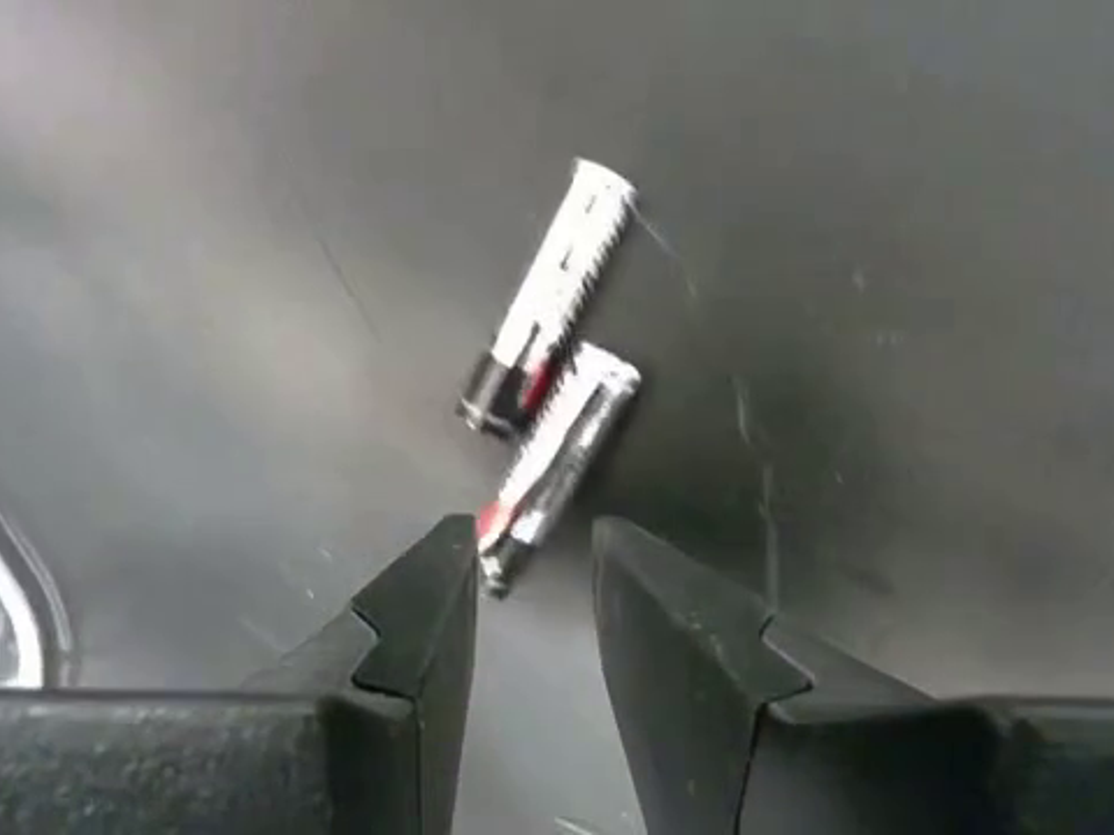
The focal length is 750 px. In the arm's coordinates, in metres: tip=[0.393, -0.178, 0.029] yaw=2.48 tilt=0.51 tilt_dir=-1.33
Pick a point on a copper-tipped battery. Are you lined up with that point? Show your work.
Copper-tipped battery: pixel (511, 381)
Where the gripper would land: (569, 538)
Error right in the image ≈ -0.007 m
Error up in the image ≈ 0.026 m
Image right, in the arm's axes = (cos(yaw), sin(yaw)) = (cos(2.48), sin(2.48)) = (-0.789, 0.614)
Image up, in the arm's axes = (-sin(yaw), cos(yaw)) = (-0.614, -0.789)
Move = error right × image right + error up × image up = -0.007 × (-0.789, 0.614) + 0.026 × (-0.614, -0.789) = (-0.010, -0.025) m
Goal = tip + move = (0.393, -0.178) + (-0.010, -0.025) = (0.383, -0.203) m
Distance to move = √((-0.010)² + (-0.025)²) = 0.027 m
Lined up (within 0.02 m)? 0.027 ≥ 0.02, so no
